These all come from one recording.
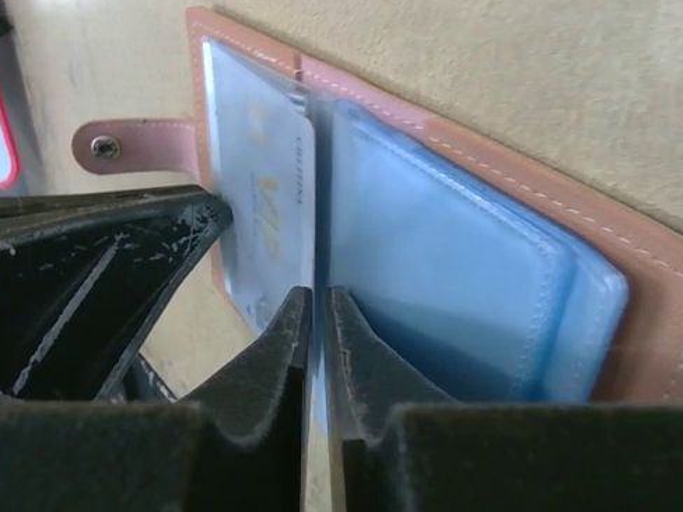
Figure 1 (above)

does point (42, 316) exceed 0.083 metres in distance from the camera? yep
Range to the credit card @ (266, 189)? From the lens, the credit card @ (266, 189) is about 0.166 metres away.
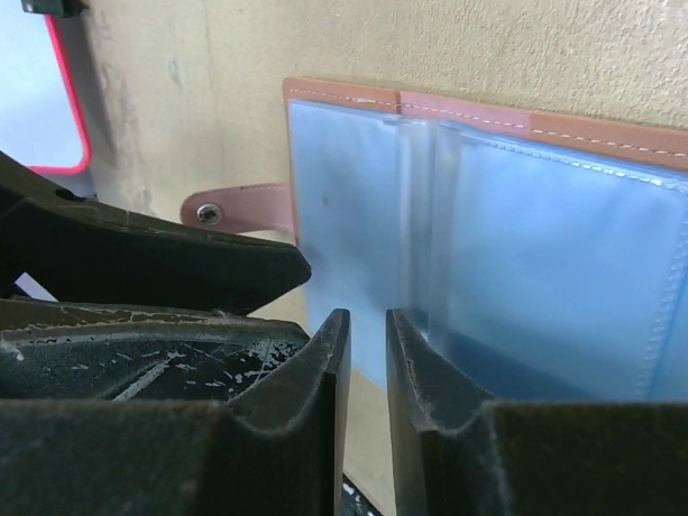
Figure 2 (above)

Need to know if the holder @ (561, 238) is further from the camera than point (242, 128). nope
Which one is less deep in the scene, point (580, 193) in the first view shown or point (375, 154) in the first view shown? Between point (580, 193) in the first view shown and point (375, 154) in the first view shown, the lens is nearest to point (580, 193) in the first view shown.
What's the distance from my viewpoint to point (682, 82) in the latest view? From the lens, point (682, 82) in the latest view is about 0.079 metres away.
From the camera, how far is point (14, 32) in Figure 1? The depth at point (14, 32) in Figure 1 is 0.451 metres.
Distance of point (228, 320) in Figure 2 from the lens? Looking through the camera, point (228, 320) in Figure 2 is about 0.120 metres away.
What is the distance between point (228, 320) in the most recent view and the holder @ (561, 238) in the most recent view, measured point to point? The straight-line distance between point (228, 320) in the most recent view and the holder @ (561, 238) in the most recent view is 0.079 metres.
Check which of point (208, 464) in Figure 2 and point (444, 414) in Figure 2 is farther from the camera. Depth comparison of point (208, 464) in Figure 2 and point (444, 414) in Figure 2: the farther is point (444, 414) in Figure 2.
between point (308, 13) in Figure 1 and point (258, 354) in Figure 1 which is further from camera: Of the two, point (308, 13) in Figure 1 and point (258, 354) in Figure 1, the farther is point (308, 13) in Figure 1.
